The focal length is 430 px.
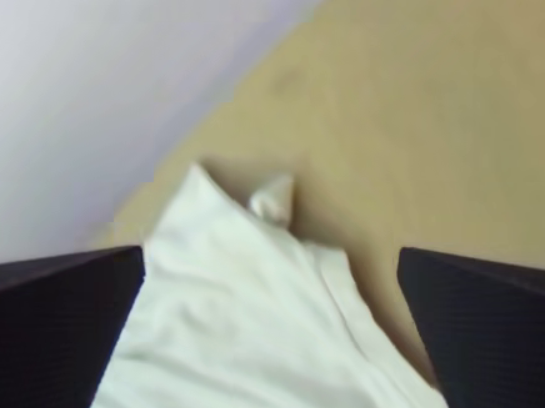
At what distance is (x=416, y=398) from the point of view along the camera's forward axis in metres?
0.275

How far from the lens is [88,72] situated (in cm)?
47.1

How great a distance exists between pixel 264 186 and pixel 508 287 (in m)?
0.326

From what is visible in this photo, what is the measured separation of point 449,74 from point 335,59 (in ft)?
0.344

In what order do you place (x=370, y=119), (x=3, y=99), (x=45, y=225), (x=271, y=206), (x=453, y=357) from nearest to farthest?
(x=453, y=357), (x=370, y=119), (x=271, y=206), (x=3, y=99), (x=45, y=225)

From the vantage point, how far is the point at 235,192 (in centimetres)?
40.5

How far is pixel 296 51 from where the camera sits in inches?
15.03

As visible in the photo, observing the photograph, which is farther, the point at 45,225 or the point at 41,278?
the point at 45,225

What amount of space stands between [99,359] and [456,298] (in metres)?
0.077

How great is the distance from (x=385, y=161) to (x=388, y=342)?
136 mm

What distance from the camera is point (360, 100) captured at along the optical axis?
0.336m

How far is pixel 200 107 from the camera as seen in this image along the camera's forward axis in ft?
1.966

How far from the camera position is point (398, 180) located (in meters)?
0.310

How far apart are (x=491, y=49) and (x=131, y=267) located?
0.290m

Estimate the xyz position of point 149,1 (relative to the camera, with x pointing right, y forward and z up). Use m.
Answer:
(-0.139, 0.425, 0.222)

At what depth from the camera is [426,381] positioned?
274 millimetres

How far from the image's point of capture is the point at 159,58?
498 millimetres

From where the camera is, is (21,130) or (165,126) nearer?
(21,130)

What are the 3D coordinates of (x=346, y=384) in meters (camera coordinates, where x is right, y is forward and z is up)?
(0.057, 0.311, -0.143)

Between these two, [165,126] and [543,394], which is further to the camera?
[165,126]

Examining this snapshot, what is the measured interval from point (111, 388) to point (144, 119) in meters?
0.363

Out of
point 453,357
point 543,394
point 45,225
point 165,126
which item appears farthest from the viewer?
point 45,225

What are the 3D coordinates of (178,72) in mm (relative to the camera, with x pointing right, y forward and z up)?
(-123, 529, 168)
